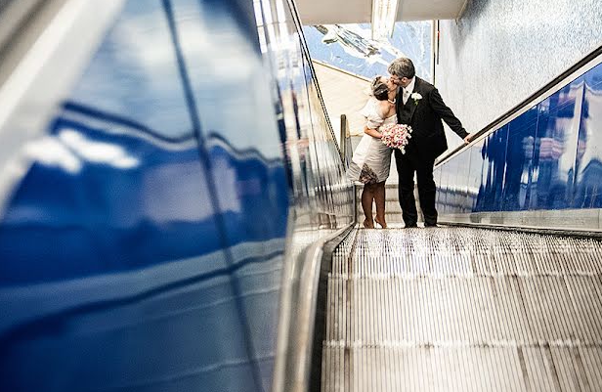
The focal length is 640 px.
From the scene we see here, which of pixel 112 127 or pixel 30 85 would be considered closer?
pixel 30 85

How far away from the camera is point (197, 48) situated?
1353mm

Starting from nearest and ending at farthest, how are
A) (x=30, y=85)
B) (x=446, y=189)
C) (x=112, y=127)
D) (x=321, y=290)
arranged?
1. (x=30, y=85)
2. (x=112, y=127)
3. (x=321, y=290)
4. (x=446, y=189)

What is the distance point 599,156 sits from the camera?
3694mm

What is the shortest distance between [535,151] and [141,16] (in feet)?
14.5

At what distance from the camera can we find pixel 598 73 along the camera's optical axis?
372 cm

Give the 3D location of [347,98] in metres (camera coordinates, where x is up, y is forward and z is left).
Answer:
(2.91, 19.07, -1.37)

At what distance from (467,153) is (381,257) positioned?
17.5 feet

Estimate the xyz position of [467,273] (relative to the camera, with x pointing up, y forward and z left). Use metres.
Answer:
(-0.31, 2.63, -0.67)

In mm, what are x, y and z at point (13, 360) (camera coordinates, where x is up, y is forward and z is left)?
(-167, 646, 294)

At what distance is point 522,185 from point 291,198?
348 cm

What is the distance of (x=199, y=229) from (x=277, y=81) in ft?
4.25

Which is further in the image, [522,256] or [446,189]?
[446,189]

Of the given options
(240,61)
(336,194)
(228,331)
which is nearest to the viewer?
(228,331)

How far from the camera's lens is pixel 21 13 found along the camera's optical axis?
30.9 inches

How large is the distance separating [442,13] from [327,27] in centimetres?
752

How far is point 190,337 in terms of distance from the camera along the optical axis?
110 centimetres

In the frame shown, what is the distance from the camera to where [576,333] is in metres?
2.15

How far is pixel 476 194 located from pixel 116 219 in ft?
22.1

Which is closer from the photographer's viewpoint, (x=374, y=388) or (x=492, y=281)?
(x=374, y=388)

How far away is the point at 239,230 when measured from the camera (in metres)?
1.50

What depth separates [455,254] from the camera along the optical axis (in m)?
2.84

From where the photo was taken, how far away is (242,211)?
155 centimetres
